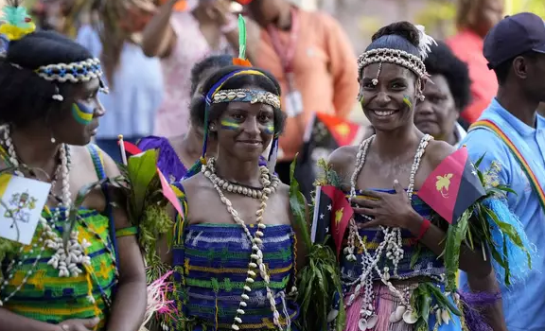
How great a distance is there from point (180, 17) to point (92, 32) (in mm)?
1253

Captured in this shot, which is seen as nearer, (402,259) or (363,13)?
(402,259)

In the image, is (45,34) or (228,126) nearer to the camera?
(45,34)

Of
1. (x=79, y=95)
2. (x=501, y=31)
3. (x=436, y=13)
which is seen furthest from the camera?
(x=436, y=13)

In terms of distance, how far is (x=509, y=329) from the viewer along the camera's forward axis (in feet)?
31.5

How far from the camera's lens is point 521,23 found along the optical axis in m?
10.1

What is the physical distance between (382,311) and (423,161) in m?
0.71

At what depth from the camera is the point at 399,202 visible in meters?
8.11

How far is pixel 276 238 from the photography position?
8.17 m

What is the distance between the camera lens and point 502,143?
969 cm

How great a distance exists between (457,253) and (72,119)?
2187 mm

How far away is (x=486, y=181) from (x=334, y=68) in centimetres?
694

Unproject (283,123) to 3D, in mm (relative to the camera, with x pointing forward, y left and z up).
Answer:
(8615, -51, 197)

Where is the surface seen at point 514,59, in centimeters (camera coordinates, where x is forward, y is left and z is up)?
(1015, -134, 59)

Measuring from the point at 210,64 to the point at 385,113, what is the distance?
2.67 metres

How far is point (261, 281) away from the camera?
8.06 meters

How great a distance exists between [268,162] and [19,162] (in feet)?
7.72

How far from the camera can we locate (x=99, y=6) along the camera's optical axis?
627 inches

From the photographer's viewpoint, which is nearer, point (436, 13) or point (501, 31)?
point (501, 31)

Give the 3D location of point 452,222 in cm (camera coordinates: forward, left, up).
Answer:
(809, -79, -25)

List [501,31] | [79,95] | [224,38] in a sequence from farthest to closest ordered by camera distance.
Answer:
[224,38] > [501,31] > [79,95]

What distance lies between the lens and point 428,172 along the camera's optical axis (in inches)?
328

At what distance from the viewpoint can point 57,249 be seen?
648cm
